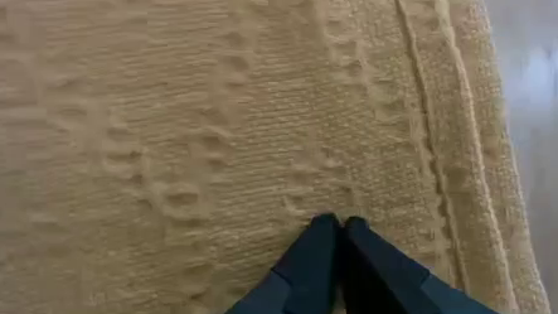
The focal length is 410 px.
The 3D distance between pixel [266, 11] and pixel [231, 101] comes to 2.5 cm.
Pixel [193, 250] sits 9.9 cm from the camera.
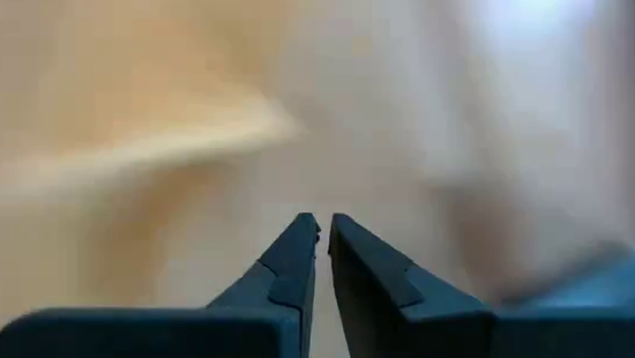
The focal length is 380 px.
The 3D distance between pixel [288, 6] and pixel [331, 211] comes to 10.0 cm.
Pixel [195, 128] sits 17.2 cm from the camera.
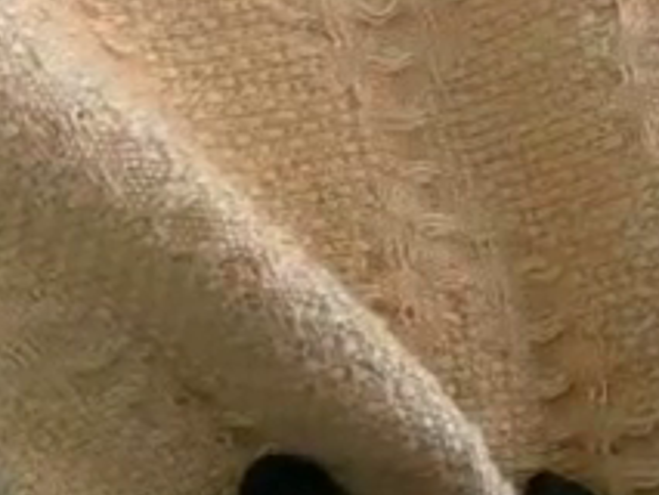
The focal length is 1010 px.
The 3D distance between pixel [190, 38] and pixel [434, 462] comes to 5.0 cm.
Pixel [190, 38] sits 10.7 cm from the camera.
